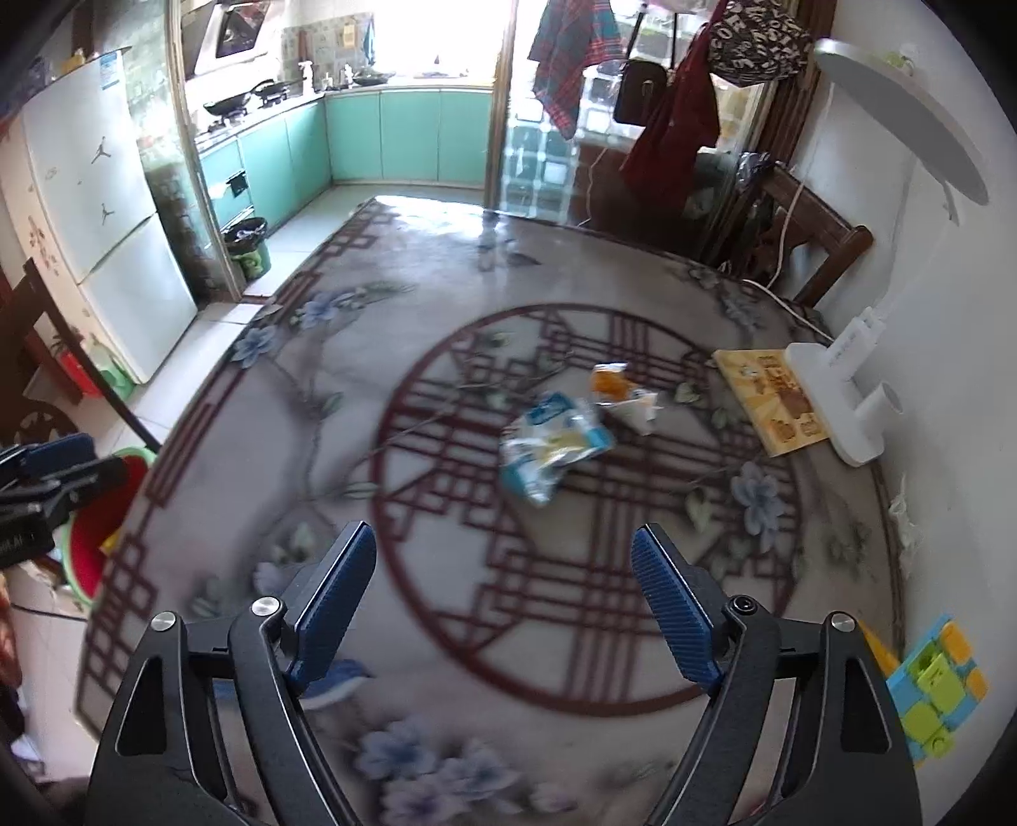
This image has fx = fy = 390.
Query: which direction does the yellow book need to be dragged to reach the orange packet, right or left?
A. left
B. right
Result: A
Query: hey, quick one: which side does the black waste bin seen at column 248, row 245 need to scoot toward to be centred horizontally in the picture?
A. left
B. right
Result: B
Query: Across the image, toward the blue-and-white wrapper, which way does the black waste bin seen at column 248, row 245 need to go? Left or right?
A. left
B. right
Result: B
